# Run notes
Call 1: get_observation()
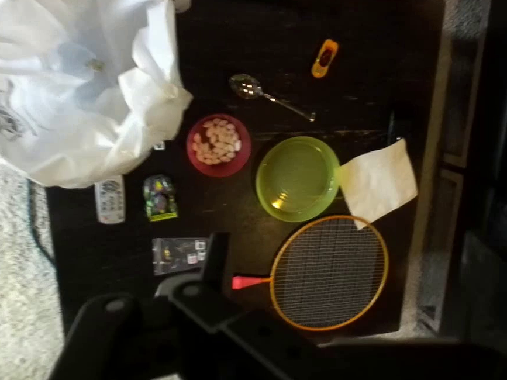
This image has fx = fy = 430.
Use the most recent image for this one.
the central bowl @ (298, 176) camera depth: 925 millimetres
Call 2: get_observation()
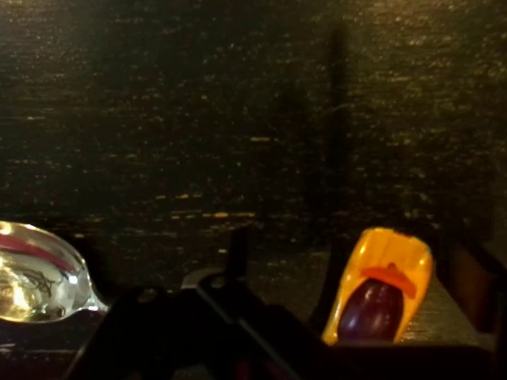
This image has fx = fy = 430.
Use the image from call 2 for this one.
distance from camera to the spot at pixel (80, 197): 188 millimetres
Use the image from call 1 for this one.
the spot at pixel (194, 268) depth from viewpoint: 931 millimetres
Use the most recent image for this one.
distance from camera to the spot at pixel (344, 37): 170 millimetres
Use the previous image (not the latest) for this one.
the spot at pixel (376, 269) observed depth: 1045 millimetres
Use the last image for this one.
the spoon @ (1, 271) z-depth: 179 millimetres
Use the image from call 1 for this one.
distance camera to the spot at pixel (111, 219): 862 millimetres
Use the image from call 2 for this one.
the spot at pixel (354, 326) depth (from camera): 156 millimetres
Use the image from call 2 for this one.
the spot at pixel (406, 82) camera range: 169 millimetres
